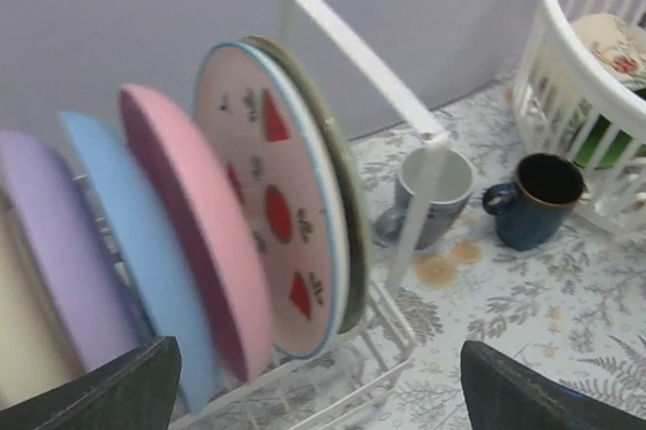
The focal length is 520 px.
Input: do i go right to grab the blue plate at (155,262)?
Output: No
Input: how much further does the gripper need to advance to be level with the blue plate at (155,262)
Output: 8.3 centimetres
